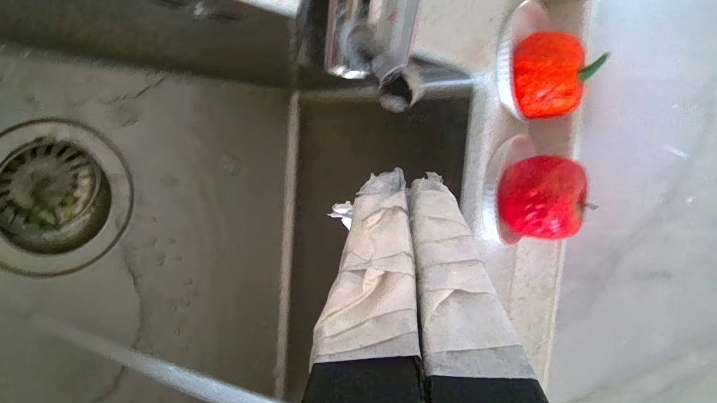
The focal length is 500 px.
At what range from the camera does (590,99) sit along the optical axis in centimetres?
50.5

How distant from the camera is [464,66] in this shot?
0.44 meters

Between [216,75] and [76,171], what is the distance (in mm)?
154

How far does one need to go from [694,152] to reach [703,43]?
96 mm

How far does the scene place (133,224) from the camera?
0.44m

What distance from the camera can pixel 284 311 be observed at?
58.5 cm

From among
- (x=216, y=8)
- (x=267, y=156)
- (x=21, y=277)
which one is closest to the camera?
(x=216, y=8)

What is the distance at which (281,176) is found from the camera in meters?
0.57

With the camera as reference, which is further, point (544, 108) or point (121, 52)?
point (544, 108)

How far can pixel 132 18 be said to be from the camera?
29.2 cm

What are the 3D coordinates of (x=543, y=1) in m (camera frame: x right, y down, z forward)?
(0.177, -0.191, 0.485)

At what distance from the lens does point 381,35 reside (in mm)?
196

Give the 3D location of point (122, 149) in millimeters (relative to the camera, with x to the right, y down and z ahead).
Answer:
(-201, -44, 427)

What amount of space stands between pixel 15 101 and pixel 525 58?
0.42 metres

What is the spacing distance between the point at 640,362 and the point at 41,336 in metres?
0.53

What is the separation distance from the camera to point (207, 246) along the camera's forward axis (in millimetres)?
499

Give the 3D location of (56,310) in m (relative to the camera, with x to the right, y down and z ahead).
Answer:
(-0.237, 0.086, 0.389)

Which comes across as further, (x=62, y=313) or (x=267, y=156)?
(x=267, y=156)

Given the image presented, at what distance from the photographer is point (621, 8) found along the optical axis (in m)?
0.48

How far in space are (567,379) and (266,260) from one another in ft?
1.15

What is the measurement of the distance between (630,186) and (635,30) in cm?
14.8

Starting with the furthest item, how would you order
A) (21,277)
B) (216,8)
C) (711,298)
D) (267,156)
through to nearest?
(267,156) → (711,298) → (21,277) → (216,8)
